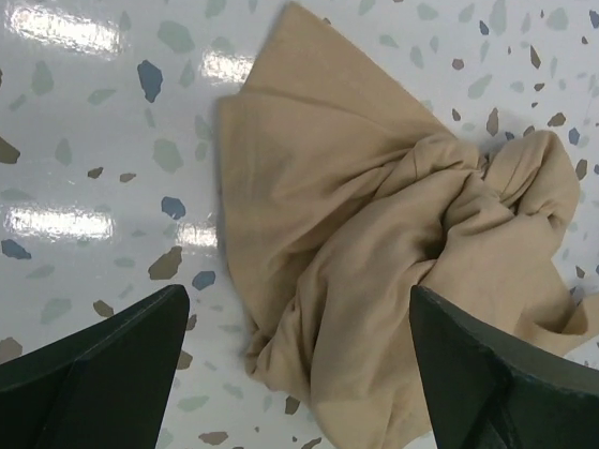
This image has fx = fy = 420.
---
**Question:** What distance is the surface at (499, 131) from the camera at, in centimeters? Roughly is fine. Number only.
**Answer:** 32

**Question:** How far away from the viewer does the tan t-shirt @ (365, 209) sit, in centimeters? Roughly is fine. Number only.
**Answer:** 25

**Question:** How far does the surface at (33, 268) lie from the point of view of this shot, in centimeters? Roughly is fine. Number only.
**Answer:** 24

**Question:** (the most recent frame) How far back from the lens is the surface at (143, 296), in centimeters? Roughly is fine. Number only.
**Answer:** 26

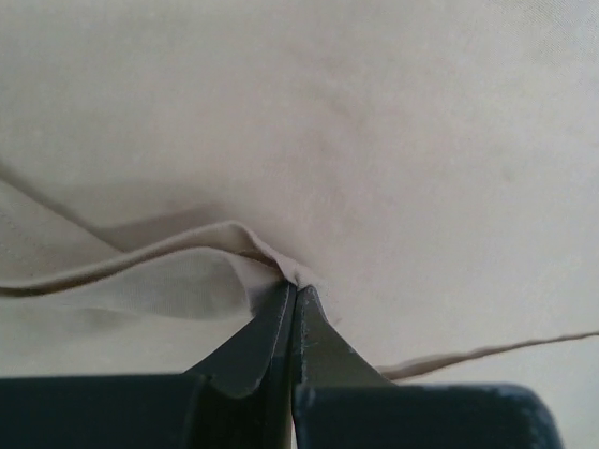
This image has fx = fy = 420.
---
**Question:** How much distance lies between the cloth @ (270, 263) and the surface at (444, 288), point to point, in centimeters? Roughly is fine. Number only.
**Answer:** 10

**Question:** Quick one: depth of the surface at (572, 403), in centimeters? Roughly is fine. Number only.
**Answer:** 30

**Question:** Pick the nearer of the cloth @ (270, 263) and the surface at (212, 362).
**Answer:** surface at (212, 362)

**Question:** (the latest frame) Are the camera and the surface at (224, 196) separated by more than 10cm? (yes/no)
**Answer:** yes

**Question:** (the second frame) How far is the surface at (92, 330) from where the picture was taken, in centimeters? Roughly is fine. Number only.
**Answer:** 16

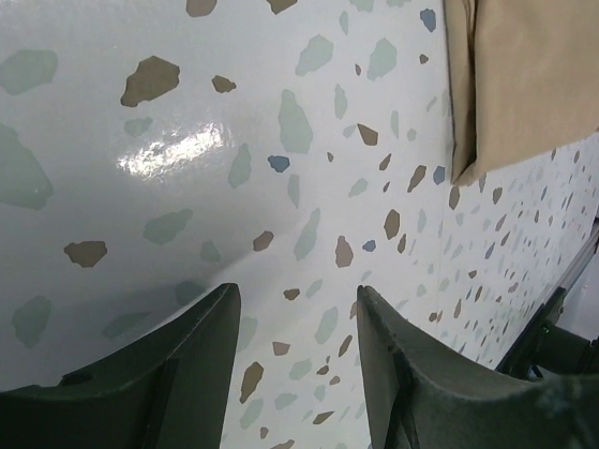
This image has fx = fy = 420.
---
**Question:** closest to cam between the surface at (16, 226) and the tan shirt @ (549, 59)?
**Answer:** surface at (16, 226)

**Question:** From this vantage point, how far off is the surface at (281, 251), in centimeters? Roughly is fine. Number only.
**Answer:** 18

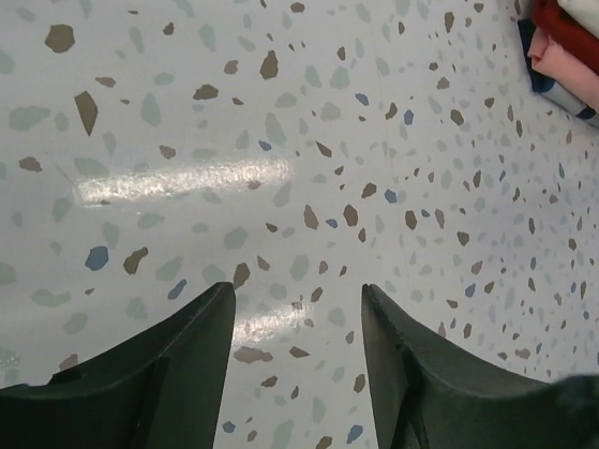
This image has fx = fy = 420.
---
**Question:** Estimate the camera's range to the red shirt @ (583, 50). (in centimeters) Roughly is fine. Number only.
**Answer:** 46

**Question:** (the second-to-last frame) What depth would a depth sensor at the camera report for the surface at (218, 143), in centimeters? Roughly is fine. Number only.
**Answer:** 14

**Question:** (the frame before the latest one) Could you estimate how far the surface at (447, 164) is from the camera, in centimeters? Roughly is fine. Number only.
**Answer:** 26

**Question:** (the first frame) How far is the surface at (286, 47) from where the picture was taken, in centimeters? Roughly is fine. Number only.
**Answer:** 25

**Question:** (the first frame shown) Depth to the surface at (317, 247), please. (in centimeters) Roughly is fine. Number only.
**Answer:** 27

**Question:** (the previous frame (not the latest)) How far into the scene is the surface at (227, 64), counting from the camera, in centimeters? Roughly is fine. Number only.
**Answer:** 13

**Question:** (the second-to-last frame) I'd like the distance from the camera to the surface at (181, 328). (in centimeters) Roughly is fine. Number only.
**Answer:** 10

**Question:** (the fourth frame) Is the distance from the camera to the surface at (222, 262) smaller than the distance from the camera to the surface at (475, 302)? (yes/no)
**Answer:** yes

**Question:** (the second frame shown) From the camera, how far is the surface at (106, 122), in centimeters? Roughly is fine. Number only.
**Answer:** 14

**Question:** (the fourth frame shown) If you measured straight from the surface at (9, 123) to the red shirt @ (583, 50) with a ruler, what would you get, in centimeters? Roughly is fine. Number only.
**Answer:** 56

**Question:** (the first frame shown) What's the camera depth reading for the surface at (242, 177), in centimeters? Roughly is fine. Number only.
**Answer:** 26

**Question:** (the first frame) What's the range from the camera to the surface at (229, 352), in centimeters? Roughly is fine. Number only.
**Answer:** 29

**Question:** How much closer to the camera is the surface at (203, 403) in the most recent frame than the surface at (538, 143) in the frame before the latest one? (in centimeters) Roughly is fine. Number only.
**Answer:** 16

